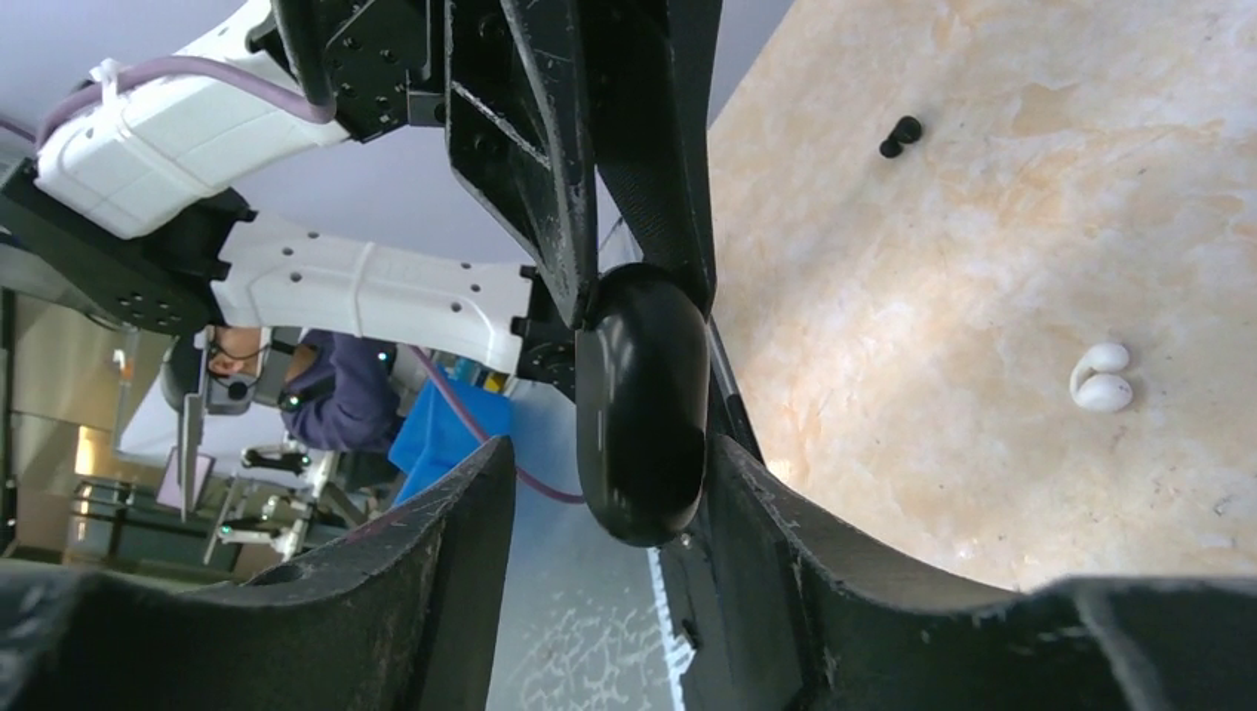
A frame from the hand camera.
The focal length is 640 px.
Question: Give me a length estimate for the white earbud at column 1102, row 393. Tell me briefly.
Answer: It measures roughly 2.7 cm.

